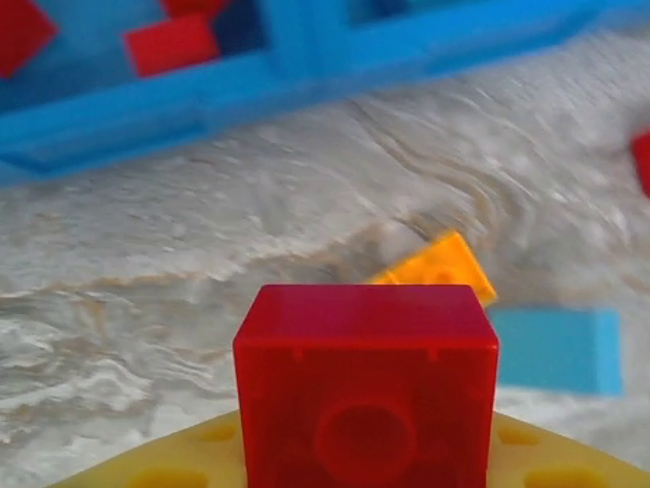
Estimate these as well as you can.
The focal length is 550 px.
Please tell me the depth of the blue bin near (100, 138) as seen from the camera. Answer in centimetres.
The camera is 19.7 cm from the blue bin near (100, 138).
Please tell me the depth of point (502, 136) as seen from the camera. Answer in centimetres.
The camera is 25.0 cm from point (502, 136).
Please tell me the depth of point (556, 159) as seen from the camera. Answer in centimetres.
The camera is 25.0 cm from point (556, 159).
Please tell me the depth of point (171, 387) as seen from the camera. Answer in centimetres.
The camera is 23.6 cm from point (171, 387).
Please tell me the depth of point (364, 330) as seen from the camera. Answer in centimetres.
The camera is 6.4 cm from point (364, 330).
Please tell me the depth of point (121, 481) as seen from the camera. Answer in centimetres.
The camera is 6.8 cm from point (121, 481).
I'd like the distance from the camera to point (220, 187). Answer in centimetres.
Somewhere near 24.4 cm.
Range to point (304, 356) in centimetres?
It's roughly 6.2 cm from the lens.
